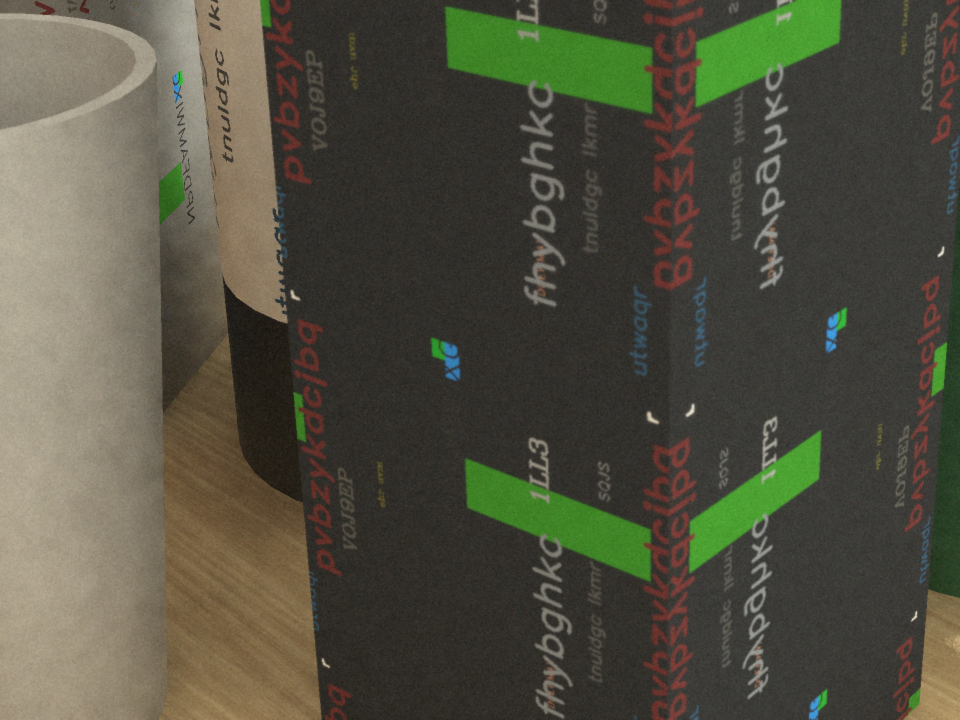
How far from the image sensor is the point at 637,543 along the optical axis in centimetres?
25.1

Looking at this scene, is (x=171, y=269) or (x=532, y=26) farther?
(x=171, y=269)

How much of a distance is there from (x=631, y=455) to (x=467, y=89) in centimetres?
5.0

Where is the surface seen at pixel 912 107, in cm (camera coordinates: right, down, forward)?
(5.9, -3.5, 26.7)

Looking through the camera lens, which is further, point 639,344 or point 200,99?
point 200,99

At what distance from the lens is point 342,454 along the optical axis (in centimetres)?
28.5

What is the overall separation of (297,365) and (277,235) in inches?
3.48

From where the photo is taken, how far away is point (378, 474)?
281mm

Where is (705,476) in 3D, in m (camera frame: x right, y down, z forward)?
(0.029, 0.015, 0.250)

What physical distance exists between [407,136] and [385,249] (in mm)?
18

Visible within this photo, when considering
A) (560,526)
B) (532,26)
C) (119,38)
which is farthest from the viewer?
(119,38)

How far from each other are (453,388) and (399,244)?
0.069 ft

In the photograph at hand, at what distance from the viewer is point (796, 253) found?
0.253 metres

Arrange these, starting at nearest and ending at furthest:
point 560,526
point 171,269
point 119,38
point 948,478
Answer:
point 560,526
point 119,38
point 948,478
point 171,269

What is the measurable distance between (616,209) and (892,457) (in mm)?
81

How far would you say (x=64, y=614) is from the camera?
0.984 feet

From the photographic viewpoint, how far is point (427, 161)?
25.2 centimetres

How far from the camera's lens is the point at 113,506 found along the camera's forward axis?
0.299 meters

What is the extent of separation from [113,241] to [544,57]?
0.261 feet

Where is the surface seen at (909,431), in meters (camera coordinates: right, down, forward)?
(0.065, 0.011, 0.293)

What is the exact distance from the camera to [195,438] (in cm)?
42.1

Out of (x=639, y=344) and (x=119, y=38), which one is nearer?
(x=639, y=344)

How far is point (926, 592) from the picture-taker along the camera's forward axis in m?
0.314
